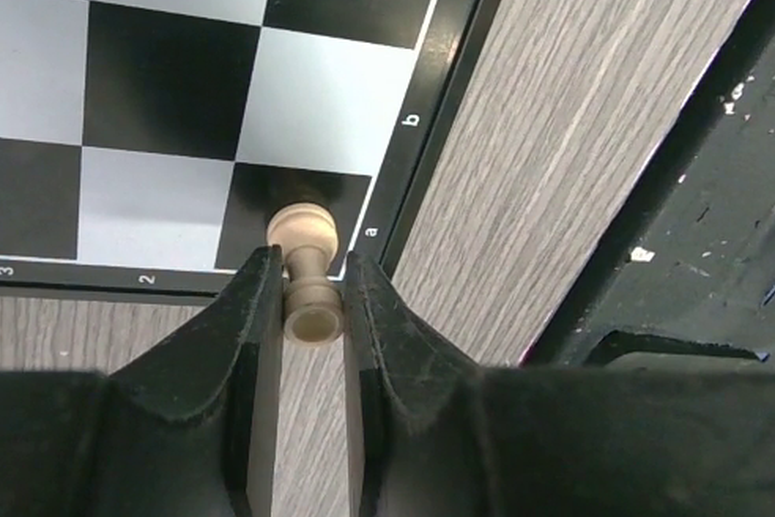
Q: Is the chessboard near (63, 29) positioned less than 1.7 inches from the arm's fingertips?
Options: No | Yes
A: No
